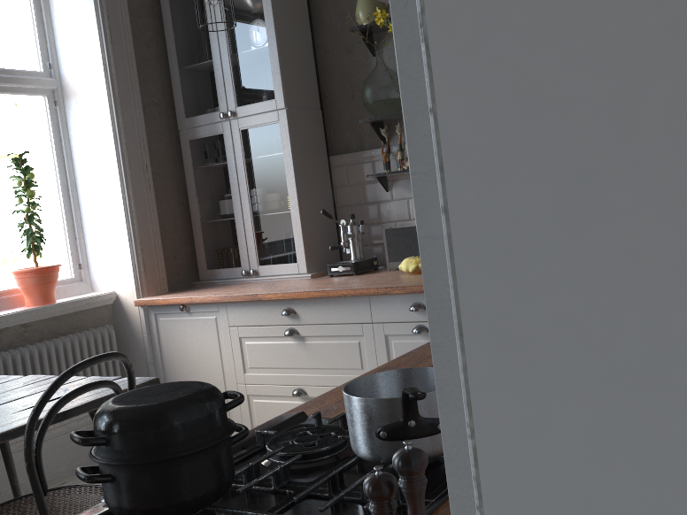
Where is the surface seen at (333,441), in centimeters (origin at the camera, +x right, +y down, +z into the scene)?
(-2, 29, 125)

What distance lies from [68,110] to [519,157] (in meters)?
4.48

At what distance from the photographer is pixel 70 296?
447cm

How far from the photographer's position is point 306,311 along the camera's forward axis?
3.76 meters

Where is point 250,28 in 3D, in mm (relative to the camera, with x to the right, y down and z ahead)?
(-506, -1253, 4301)

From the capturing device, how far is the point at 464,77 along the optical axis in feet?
1.44

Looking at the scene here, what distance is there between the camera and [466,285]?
455 millimetres

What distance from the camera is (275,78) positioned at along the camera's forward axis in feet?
13.9

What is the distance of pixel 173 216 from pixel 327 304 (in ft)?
4.70

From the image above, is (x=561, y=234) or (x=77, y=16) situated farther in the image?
(x=77, y=16)

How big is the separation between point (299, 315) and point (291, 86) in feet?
4.31

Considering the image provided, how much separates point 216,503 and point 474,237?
2.61ft

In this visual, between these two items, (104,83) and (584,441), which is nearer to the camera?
(584,441)

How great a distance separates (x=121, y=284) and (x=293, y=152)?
1231 millimetres

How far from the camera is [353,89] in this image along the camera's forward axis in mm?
4453

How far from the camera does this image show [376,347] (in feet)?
11.7

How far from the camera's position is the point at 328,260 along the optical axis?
4460 millimetres

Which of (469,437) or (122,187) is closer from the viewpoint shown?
(469,437)

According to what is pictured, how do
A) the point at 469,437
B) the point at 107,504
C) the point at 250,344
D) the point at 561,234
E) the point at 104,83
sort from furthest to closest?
the point at 104,83, the point at 250,344, the point at 107,504, the point at 469,437, the point at 561,234

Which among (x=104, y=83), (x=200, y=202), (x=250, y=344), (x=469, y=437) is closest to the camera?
(x=469, y=437)

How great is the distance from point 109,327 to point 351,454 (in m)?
3.42

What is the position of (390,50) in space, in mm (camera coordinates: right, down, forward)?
(261, -1135, 4290)

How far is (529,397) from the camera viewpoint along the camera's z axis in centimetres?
44
